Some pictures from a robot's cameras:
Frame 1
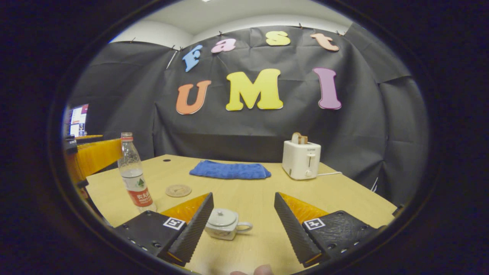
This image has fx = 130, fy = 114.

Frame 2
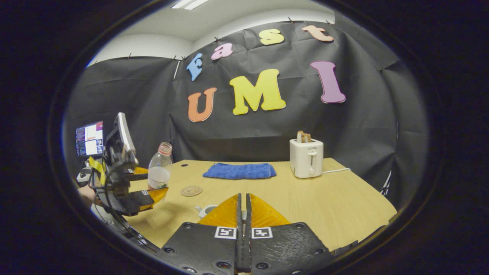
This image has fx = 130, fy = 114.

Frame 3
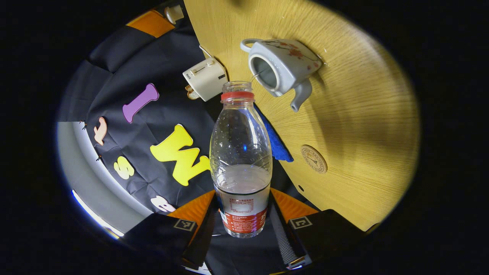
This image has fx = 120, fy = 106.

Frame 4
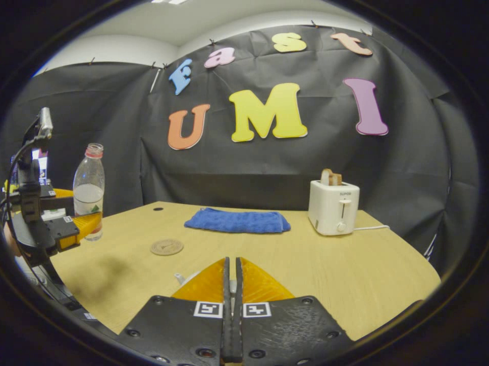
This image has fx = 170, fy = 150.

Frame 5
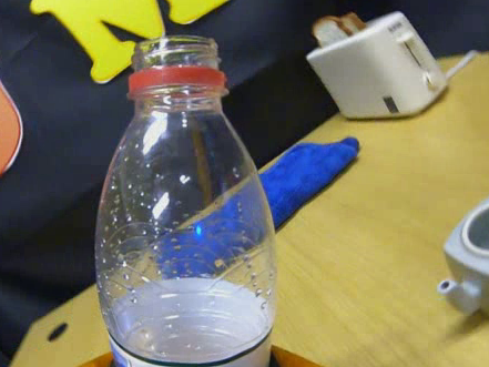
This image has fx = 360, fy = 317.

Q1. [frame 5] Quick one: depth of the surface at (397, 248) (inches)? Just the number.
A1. 10.3

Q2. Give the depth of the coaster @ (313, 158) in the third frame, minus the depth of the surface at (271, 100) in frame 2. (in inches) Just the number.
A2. -17.6

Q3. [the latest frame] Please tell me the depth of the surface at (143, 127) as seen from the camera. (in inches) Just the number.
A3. 3.5

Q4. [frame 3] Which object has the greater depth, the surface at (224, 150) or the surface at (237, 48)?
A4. surface at (237, 48)

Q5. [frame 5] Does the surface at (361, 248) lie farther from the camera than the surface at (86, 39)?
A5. No.

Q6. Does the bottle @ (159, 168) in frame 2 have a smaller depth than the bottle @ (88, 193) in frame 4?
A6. No.

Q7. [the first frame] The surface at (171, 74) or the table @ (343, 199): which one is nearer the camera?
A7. table @ (343, 199)

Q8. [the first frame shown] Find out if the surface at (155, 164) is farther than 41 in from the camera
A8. No.

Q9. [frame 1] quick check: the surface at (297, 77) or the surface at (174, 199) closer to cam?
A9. surface at (174, 199)

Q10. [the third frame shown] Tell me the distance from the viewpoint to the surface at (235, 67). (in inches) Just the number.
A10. 13.4

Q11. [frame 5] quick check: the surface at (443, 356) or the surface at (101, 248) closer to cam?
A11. surface at (101, 248)

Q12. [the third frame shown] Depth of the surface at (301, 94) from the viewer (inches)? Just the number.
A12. 4.3

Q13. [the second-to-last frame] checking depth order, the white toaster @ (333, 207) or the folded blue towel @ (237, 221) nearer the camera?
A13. white toaster

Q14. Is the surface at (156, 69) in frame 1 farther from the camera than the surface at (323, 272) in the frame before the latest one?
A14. Yes.

